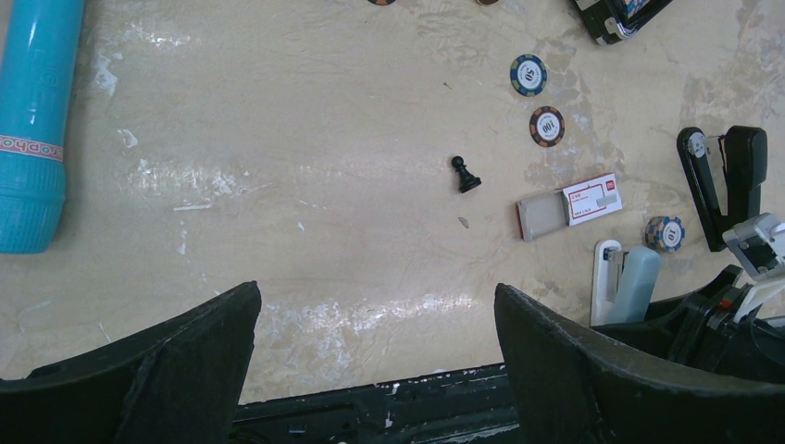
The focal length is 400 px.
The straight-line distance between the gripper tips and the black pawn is 22.6 cm.
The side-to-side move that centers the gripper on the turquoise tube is 21.1 cm to the left.
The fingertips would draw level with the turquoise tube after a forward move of 16.7 cm.
